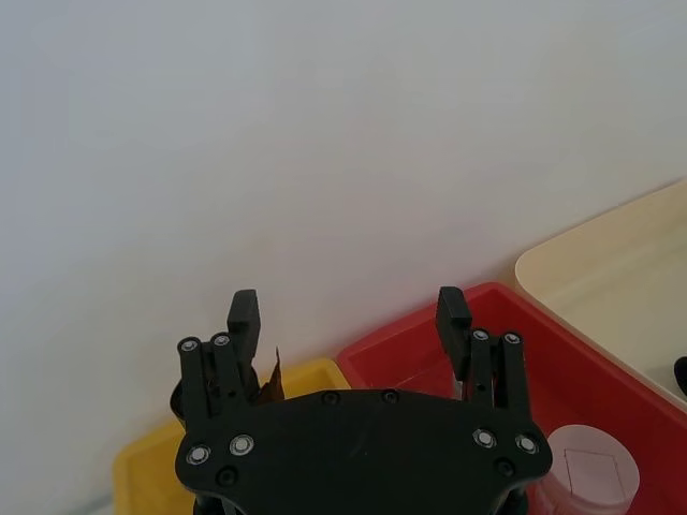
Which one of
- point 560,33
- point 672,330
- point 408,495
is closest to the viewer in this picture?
point 408,495

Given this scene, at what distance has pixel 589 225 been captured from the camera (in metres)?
0.483

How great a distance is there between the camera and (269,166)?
288 millimetres

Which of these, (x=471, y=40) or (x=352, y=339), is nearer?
(x=471, y=40)

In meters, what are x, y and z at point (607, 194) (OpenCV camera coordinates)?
(0.311, -0.076, 0.493)

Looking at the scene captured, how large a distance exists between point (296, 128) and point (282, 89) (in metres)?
0.026

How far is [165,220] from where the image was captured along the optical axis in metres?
0.267

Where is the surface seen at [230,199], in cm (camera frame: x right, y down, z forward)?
(-7.5, -4.1, 28.3)

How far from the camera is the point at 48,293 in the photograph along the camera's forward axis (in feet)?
0.825

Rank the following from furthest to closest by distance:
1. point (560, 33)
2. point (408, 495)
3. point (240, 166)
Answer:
1. point (560, 33)
2. point (240, 166)
3. point (408, 495)

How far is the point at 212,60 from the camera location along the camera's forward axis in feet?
0.801

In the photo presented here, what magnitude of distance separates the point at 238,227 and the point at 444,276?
0.227 metres

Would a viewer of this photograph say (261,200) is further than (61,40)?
Yes

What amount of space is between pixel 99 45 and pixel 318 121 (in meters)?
0.133

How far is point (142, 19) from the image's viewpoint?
22.0 centimetres

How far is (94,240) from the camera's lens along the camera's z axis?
251 mm

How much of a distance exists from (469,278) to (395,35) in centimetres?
25.9

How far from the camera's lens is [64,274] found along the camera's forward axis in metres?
0.251

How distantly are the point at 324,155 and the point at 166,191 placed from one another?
0.110 m

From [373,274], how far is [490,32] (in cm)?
21.6

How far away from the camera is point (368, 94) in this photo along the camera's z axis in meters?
0.302

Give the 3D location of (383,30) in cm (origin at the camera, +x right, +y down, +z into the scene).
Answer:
(2.8, -15.6, 28.6)
